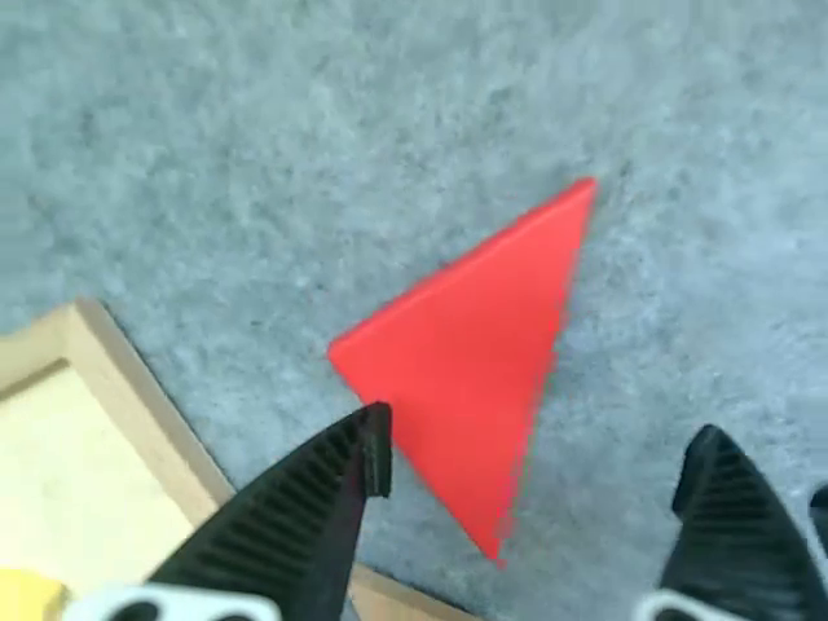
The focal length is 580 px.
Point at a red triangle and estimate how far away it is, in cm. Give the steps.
Pixel: (458, 356)
Opposite edges: (363, 321), (548, 370)
Apparent span = sqrt((548 - 363)^2 + (370 - 321)^2) = 191 px
Actual span: about 4.5 cm
Distance from the camera = focal length * actual span / apparent span = 580 * 4.5 / 191 = 13.7 cm
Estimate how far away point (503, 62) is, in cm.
11.8
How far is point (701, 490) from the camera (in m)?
0.095
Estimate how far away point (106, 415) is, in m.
0.147
